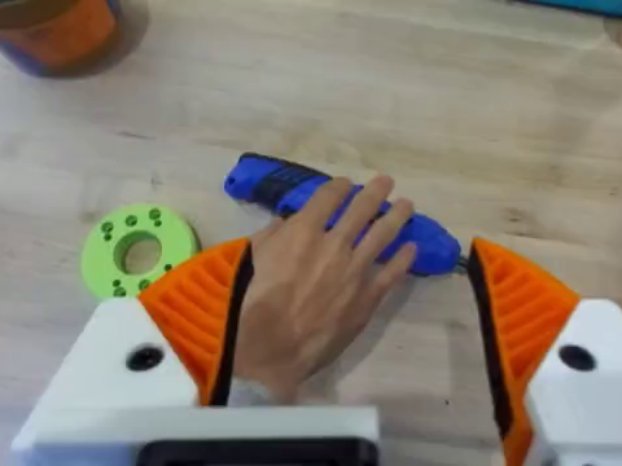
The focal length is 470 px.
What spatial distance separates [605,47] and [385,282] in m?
0.328

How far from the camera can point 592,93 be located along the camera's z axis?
1.435 ft

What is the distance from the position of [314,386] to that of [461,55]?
34.8cm

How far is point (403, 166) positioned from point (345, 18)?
143mm

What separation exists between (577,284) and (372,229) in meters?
0.272

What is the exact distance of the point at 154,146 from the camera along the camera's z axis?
1.422 feet

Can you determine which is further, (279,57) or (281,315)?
(279,57)

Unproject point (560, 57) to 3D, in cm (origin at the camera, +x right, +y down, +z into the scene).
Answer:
(23.8, -16.8, 43.2)

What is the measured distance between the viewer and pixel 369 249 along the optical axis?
321 mm

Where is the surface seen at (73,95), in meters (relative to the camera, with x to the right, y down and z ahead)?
(-0.205, -0.120, 0.426)

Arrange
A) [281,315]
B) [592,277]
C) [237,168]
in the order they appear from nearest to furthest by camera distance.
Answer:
1. [281,315]
2. [237,168]
3. [592,277]

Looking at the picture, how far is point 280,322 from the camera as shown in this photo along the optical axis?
29.5 centimetres

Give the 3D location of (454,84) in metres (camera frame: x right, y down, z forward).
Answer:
(0.134, -0.139, 0.433)

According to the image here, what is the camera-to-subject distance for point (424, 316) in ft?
1.520

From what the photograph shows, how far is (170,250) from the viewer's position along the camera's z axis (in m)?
0.418

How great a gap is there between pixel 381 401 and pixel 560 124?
12.82 inches

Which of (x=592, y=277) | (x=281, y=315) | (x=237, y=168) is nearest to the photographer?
(x=281, y=315)

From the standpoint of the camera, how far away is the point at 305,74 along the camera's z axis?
428 mm

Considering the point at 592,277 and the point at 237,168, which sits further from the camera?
the point at 592,277

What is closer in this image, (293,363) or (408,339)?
(293,363)

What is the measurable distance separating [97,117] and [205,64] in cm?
10.5

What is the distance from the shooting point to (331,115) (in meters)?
0.434

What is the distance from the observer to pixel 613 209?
17.85 inches
